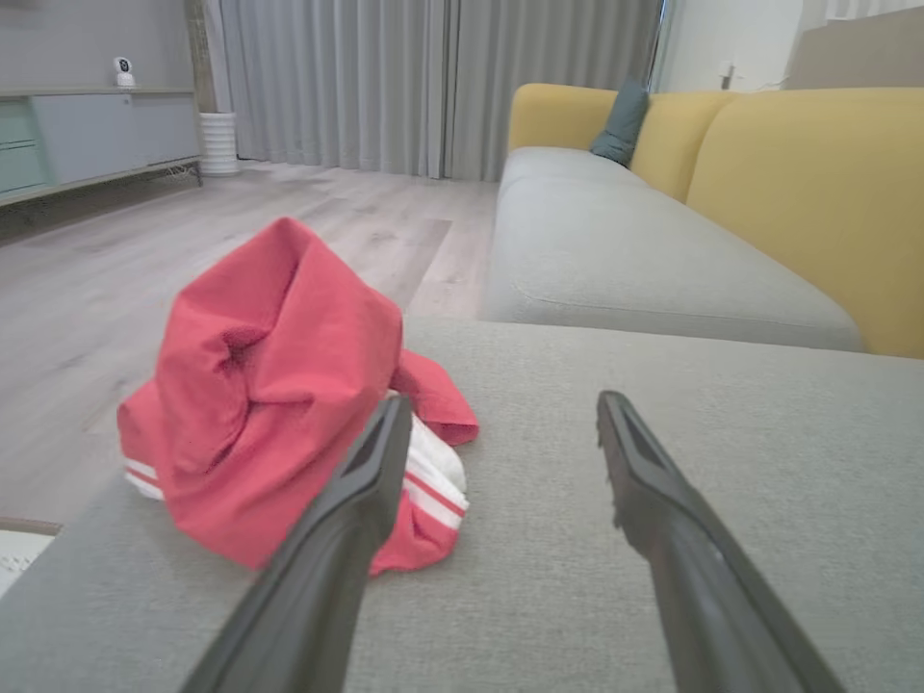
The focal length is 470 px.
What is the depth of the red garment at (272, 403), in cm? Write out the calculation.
True size ≈ 15.0 cm
Edge pixels: (158, 487), (398, 311)
Size in pixels = √((398 - 158)² + (487 - 311)²) = 298 px
Distance = focal length × true size / size in pixels = 470 × 15.0 / 298 = 23.7 cm
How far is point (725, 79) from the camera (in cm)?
207.5
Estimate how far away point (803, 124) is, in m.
0.981
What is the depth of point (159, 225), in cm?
193.6
